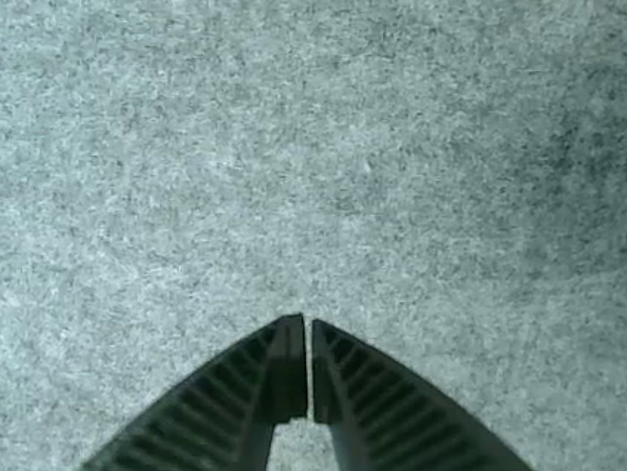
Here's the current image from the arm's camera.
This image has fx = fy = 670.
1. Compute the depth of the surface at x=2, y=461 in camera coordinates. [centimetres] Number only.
25.9
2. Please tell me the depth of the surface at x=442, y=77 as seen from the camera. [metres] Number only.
0.210
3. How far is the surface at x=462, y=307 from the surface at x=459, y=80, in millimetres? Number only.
73
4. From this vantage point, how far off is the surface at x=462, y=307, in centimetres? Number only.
21.5
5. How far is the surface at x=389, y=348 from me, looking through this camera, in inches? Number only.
8.7
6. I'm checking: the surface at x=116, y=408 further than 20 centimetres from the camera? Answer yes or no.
yes
